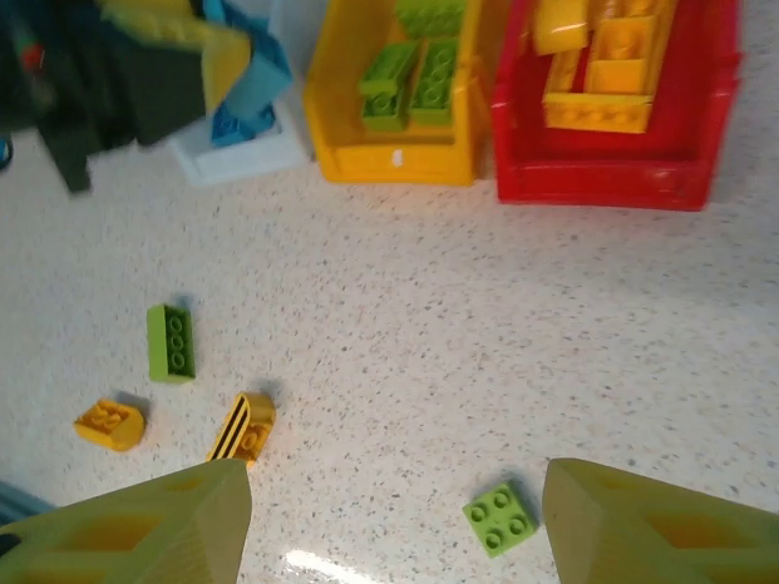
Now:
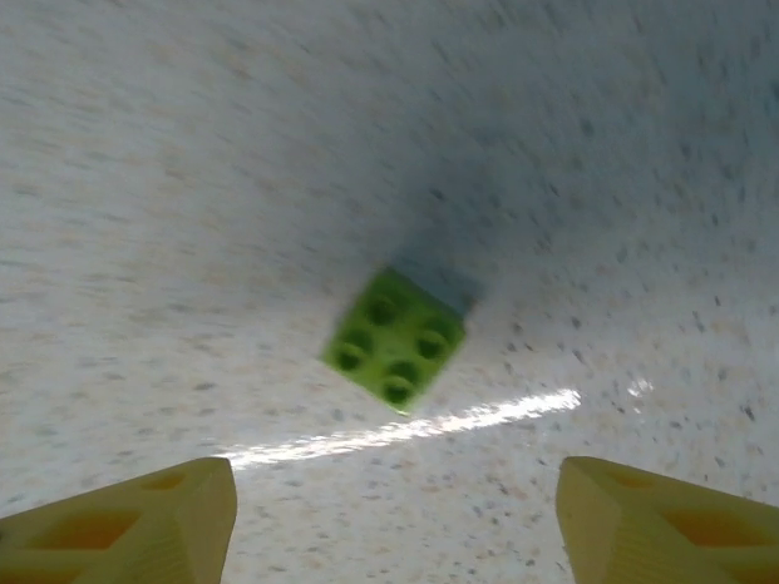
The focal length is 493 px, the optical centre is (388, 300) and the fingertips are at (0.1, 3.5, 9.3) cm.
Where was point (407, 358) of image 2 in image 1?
[503, 529]
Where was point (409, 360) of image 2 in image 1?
[503, 530]
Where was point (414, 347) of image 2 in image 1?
[507, 525]
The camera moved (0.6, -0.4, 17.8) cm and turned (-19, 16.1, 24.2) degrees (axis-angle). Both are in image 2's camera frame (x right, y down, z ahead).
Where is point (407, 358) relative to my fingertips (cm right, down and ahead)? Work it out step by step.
Match in image 1: (503, 529)
Lens distortion: small
Without the rotation = (503, 529) rotated by (19, -16.1, -24.2) degrees = (404, 319)
Shift in y = 319 - 358 = -39 px
Pixels from centre = 319 - 300 = 19 px
Depth = (focal length × move down - pixels from centre × move ahead) / shift = (493 × (-0.4) - 19 × 17.8) / (-39) = (-197.2 - 338.2) / (-39) = -535.4 / (-39) = 13.7 cm
Right of the camera = (x - centre x) × depth / focal length = (407 - 388) × 13.7 / 493 = 0.5 cm
Down from the camera = (y - centre y) × depth / focal length = (358 - 300) × 13.7 / 493 = 1.6 cm
Offset = (right, down, depth) - fingertips = (0.5, 1.6, 13.7) - (0.1, 3.5, 9.3) = (0.4, -1.9, 4.4) cm
Between the fingers? no
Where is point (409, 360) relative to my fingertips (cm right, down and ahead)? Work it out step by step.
Match in image 1: (503, 530)
Lens distortion: small
Without the rotation = (503, 530) rotated by (19, -16.1, -24.2) degrees = (404, 319)
Shift in y = 319 - 360 = -41 px
Pixels from centre = 319 - 300 = 19 px
Depth = (focal length × move down - pixels from centre × move ahead) / shift = (493 × (-0.4) - 19 × 17.8) / (-41) = (-197.2 - 338.2) / (-41) = -535.4 / (-41) = 13.1 cm
Right of the camera = (x - centre x) × depth / focal length = (409 - 388) × 13.1 / 493 = 0.6 cm
Down from the camera = (y - centre y) × depth / focal length = (360 - 300) × 13.1 / 493 = 1.6 cm
Offset = (right, down, depth) - fingertips = (0.6, 1.6, 13.1) - (0.1, 3.5, 9.3) = (0.5, -1.9, 3.8) cm
Between the fingers? no
